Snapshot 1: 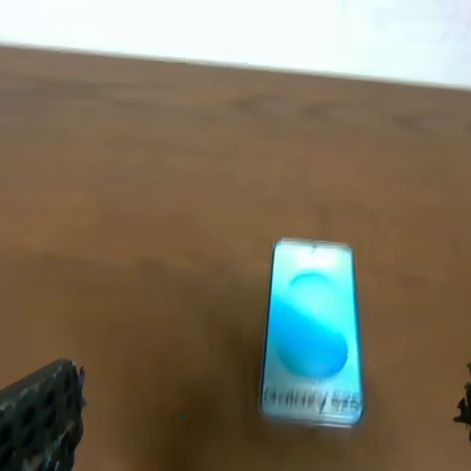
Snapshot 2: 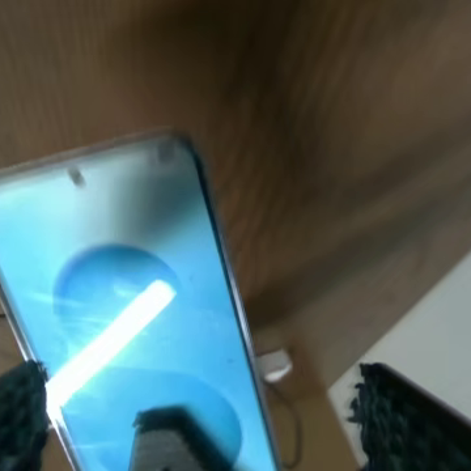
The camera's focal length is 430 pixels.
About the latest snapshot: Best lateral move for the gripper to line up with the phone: left.
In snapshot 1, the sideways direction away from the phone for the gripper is left.
